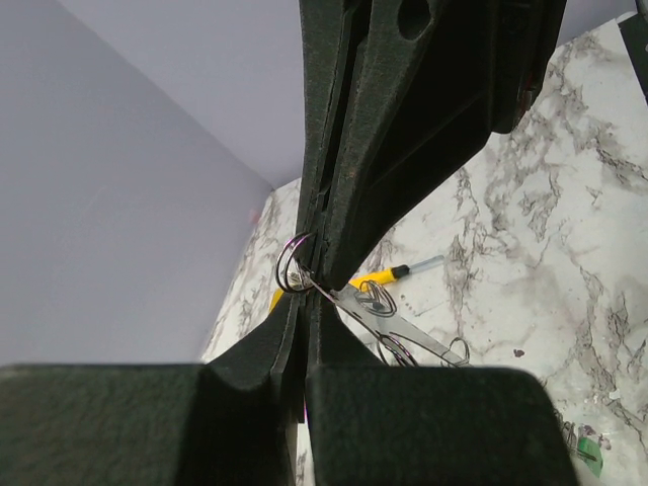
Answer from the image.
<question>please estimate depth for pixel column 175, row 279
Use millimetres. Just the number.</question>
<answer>744</answer>
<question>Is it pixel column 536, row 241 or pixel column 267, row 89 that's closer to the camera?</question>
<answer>pixel column 536, row 241</answer>
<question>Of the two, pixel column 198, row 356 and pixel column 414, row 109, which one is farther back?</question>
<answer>pixel column 198, row 356</answer>
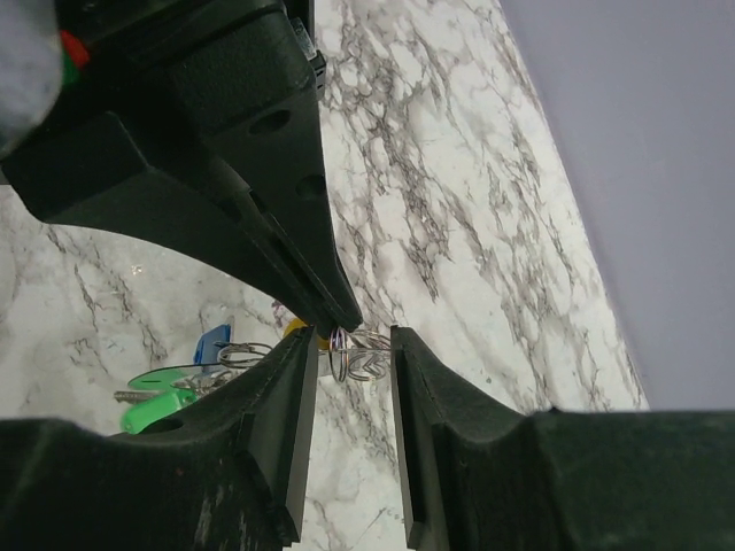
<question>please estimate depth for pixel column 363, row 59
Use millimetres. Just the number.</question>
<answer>498</answer>
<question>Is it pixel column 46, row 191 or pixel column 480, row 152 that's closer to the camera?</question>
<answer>pixel column 46, row 191</answer>
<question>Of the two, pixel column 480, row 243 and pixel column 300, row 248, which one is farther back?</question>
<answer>pixel column 480, row 243</answer>
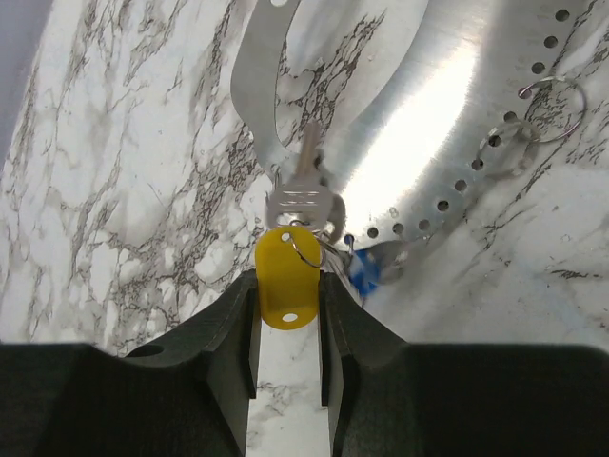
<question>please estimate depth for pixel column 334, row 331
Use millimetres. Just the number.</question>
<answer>87</answer>
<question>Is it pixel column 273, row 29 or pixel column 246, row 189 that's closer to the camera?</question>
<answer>pixel column 273, row 29</answer>
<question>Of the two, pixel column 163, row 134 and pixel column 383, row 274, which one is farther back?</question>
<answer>pixel column 163, row 134</answer>
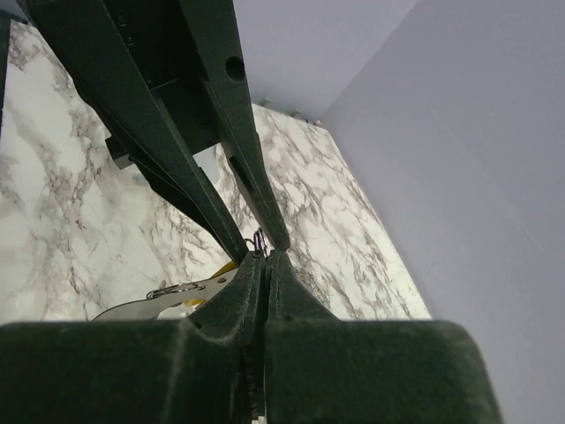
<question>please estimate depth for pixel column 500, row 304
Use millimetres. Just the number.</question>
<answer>628</answer>
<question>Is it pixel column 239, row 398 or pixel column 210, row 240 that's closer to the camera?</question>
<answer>pixel column 239, row 398</answer>
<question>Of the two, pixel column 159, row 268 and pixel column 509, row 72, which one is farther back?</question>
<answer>pixel column 509, row 72</answer>
